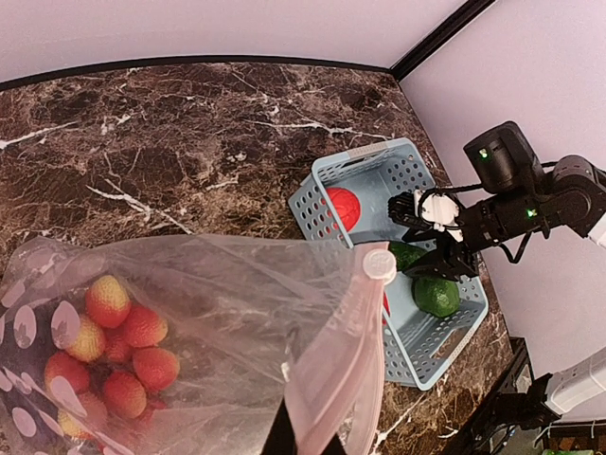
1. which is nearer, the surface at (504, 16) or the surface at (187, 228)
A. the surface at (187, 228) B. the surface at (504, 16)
A. the surface at (187, 228)
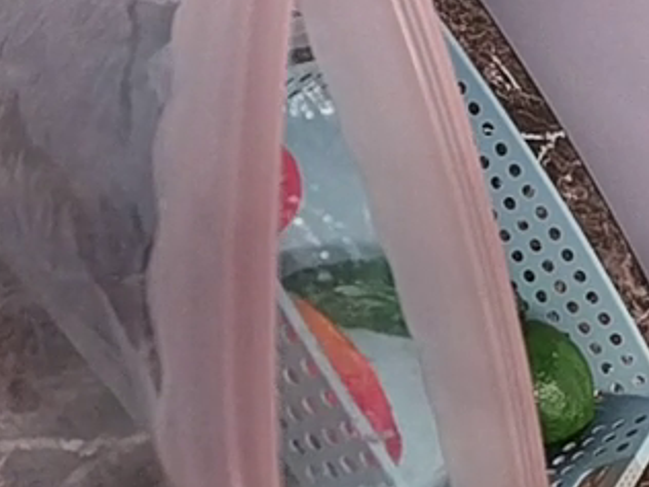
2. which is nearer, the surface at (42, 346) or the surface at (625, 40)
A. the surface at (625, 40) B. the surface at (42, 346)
B. the surface at (42, 346)
